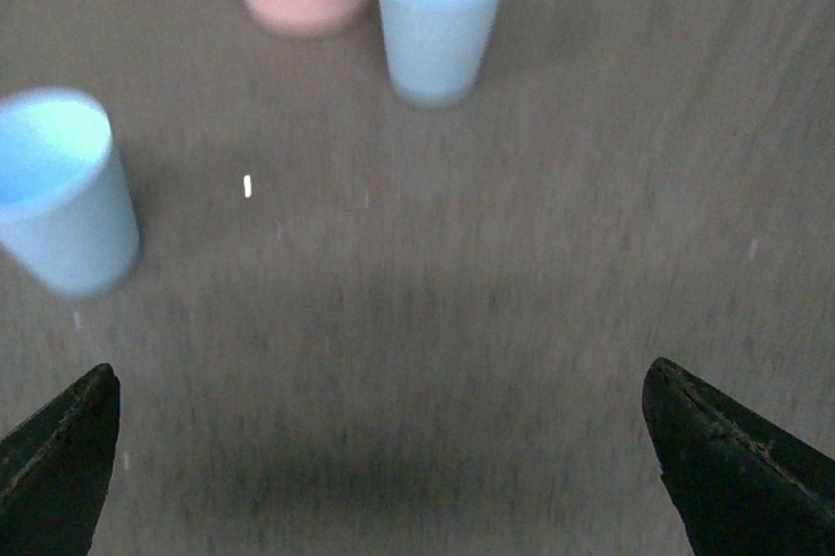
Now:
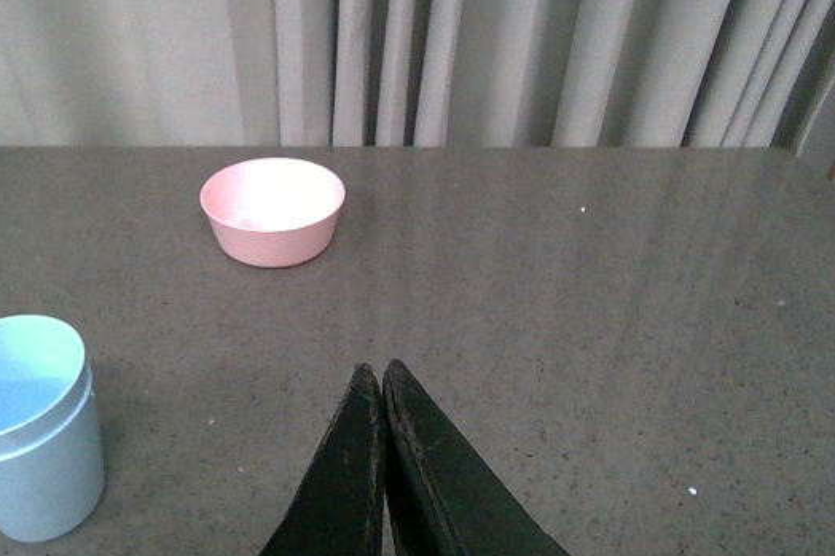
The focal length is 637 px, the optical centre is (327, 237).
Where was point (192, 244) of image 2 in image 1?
[218, 7]
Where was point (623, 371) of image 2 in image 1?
[692, 129]
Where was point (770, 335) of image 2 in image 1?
out of view
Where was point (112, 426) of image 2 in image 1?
[147, 190]
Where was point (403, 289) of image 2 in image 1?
hidden
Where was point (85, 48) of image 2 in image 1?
out of view
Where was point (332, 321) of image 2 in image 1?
[372, 82]
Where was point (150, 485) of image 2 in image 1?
[189, 244]
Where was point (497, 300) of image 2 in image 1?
[556, 56]
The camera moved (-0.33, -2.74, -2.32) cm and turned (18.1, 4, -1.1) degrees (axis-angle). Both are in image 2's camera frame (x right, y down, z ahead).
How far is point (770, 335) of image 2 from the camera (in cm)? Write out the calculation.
Match in image 1: out of view, so can't triangulate
Estimated depth ≈ 45.3 cm
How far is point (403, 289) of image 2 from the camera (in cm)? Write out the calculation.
Match in image 1: hidden, so can't triangulate
Estimated depth ≈ 50.0 cm
